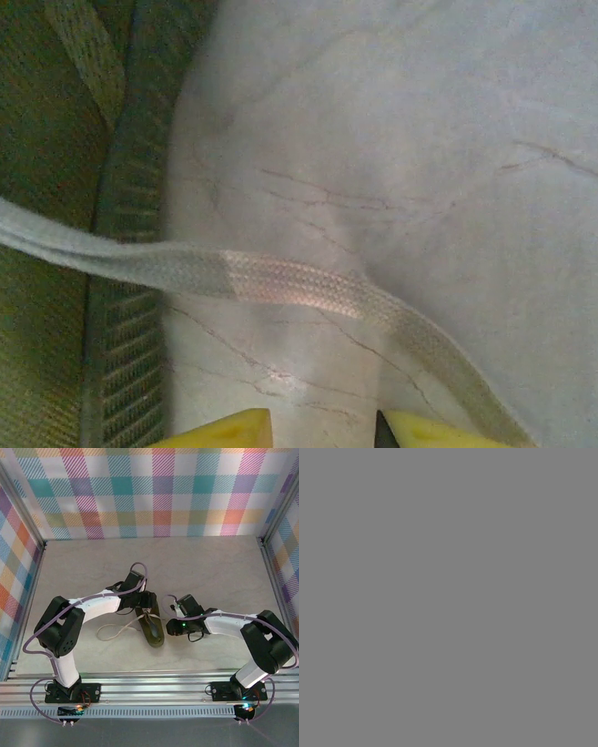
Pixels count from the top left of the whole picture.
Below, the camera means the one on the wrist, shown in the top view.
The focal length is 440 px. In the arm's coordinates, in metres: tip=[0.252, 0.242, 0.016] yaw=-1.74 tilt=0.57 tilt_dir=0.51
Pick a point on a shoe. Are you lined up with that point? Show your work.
Shoe: pixel (36, 367)
Where the gripper would land: (334, 422)
Error right in the picture ~ -0.037 m
Error up in the picture ~ 0.019 m
Picture right, in the arm's axes = (cos(yaw), sin(yaw)) = (cos(-1.74), sin(-1.74)) = (-0.168, -0.986)
Picture up, in the arm's axes = (-sin(yaw), cos(yaw)) = (0.986, -0.168)
Move = error right * picture right + error up * picture up = -0.037 * (-0.168, -0.986) + 0.019 * (0.986, -0.168) = (0.025, 0.033) m
New position = tip + move = (0.252, 0.242) + (0.025, 0.033) = (0.277, 0.275) m
Distance to move = sqrt(0.025**2 + 0.033**2) = 0.041 m
Lined up (within 0.02 m)? 0.041 >= 0.02, so no
